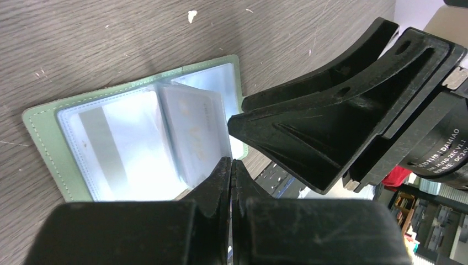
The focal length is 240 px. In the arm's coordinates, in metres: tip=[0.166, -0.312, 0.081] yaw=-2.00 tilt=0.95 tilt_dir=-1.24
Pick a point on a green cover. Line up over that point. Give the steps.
Green cover: pixel (40, 116)
Where the gripper would land: (183, 144)
Gap right in the picture ≈ -0.082 m
Gap up in the picture ≈ 0.032 m
Picture right, in the arm's axes = (cos(yaw), sin(yaw)) = (cos(-2.00), sin(-2.00)) = (-0.416, -0.909)
Picture up, in the arm's axes = (-sin(yaw), cos(yaw)) = (0.909, -0.416)
Move = gap right * picture right + gap up * picture up = -0.082 * (-0.416, -0.909) + 0.032 * (0.909, -0.416) = (0.063, 0.061) m
New position = tip + move = (0.166, -0.312) + (0.063, 0.061) = (0.229, -0.251) m
Length of the move = sqrt(0.063^2 + 0.061^2) = 0.088 m
Lined up already (within 0.02 m)? 0.088 >= 0.02, so no
